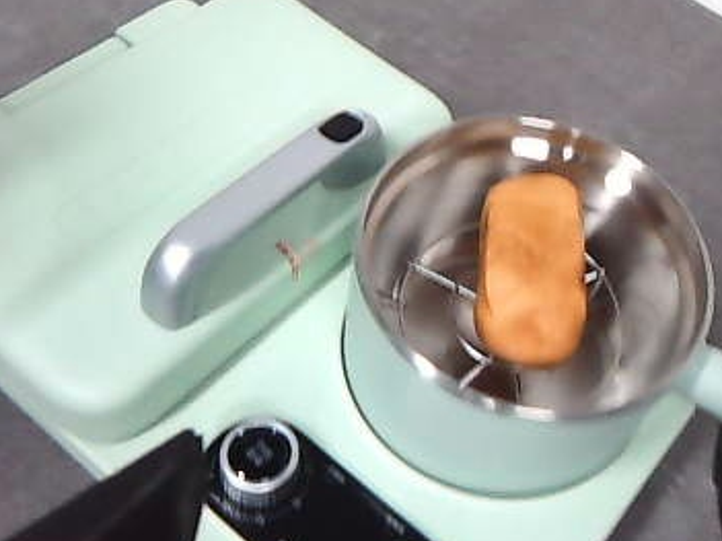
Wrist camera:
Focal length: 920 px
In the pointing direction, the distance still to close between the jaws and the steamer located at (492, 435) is 21 centimeters.
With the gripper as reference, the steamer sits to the right.
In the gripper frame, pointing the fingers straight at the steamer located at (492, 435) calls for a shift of 1 centimeter right and 14 centimeters down.
